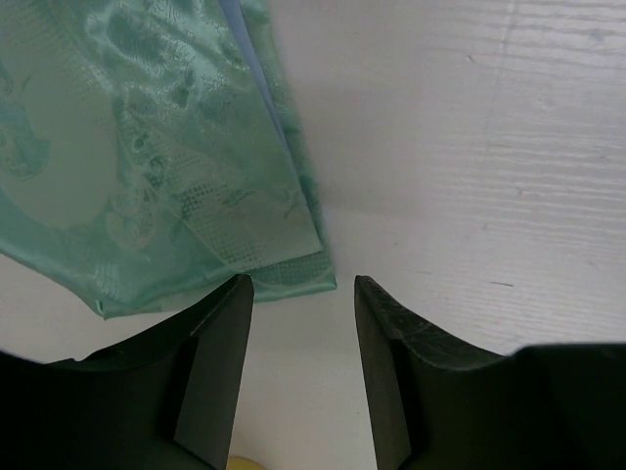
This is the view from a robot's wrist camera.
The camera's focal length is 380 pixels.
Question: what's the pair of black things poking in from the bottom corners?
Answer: Those are the gripper's two fingers.

Question: the depth at the spot at pixel [602, 331]? (in millimeters)
Answer: 168 millimeters

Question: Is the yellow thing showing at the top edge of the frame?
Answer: No, the yellow thing is at the bottom edge, partly cut off.

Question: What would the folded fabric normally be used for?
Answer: It looks like a cloth or napkin, normally used for wiping or covering things.

Question: From where the camera stands, is the spot at pixel [553, 367] or the mint-green cloth seen at [148, 147] closer?
Answer: the spot at pixel [553, 367]

